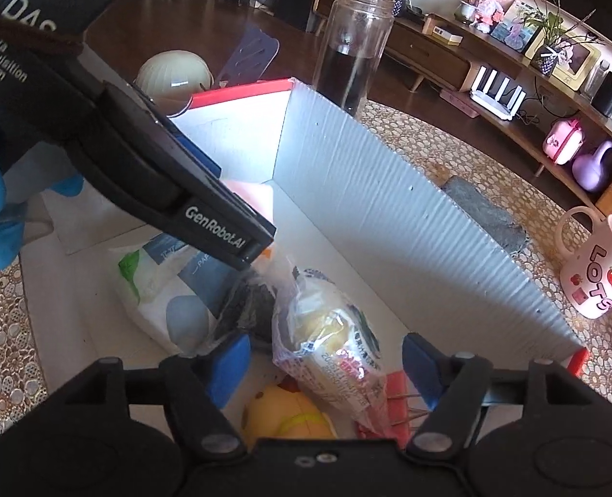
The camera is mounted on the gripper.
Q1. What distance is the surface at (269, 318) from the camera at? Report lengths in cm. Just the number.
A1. 21.1

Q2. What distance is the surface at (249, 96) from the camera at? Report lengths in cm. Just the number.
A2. 24.4

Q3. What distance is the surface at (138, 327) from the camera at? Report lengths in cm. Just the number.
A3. 21.8

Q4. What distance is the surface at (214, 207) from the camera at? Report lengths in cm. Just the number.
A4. 10.7

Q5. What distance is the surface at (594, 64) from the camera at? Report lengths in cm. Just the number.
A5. 111.6

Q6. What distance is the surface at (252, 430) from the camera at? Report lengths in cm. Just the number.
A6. 16.2

